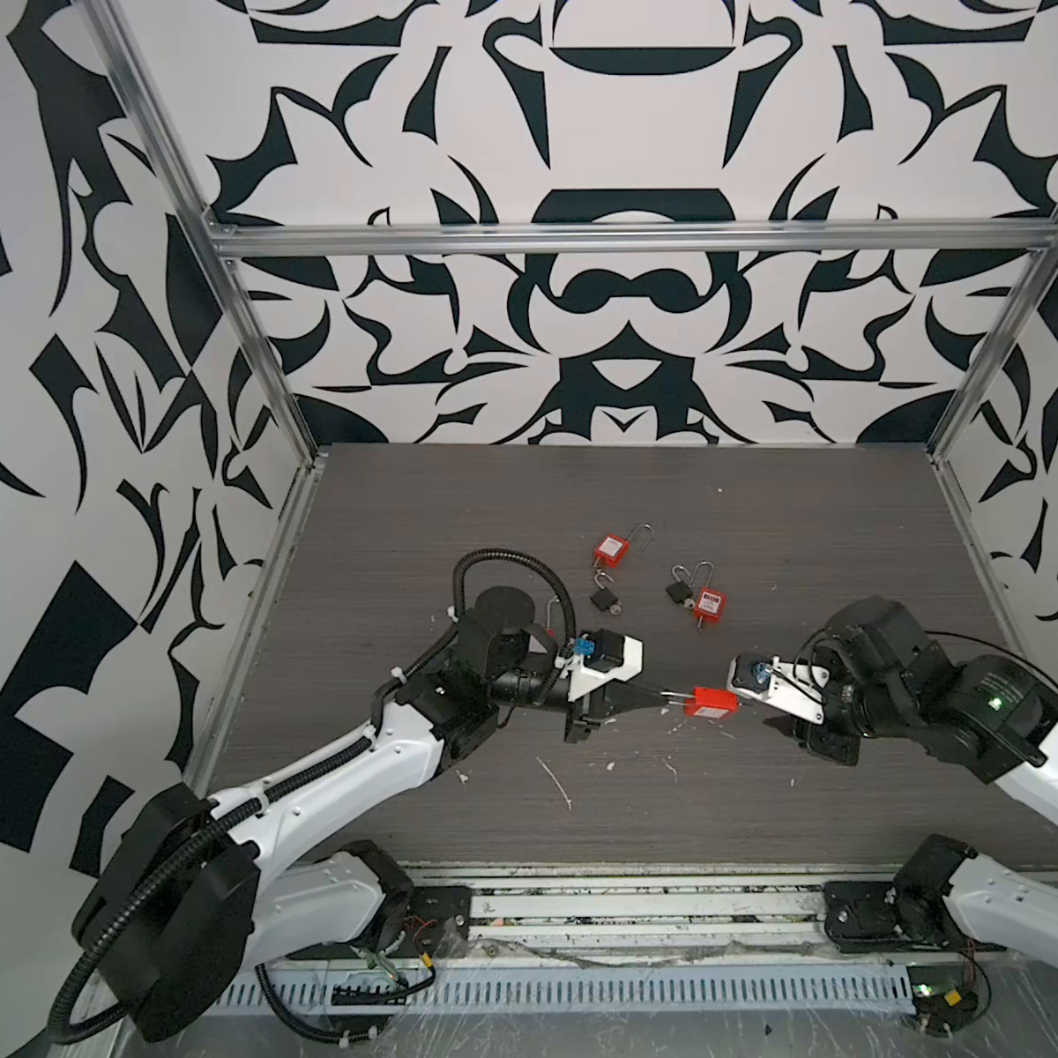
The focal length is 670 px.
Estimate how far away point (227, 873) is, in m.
0.440
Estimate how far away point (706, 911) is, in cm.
76.8
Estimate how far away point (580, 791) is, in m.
0.853
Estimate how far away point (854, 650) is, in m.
0.558
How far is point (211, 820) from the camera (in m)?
0.442
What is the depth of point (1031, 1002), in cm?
70.7
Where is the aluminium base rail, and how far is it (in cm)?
(620, 910), 77.6 cm
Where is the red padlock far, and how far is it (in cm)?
(611, 548), 108.1 cm
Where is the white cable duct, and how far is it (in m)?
(645, 987), 0.718 m
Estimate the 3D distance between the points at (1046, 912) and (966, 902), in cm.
6.7
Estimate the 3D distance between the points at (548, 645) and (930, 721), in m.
0.319
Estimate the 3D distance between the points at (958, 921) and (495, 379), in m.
0.973
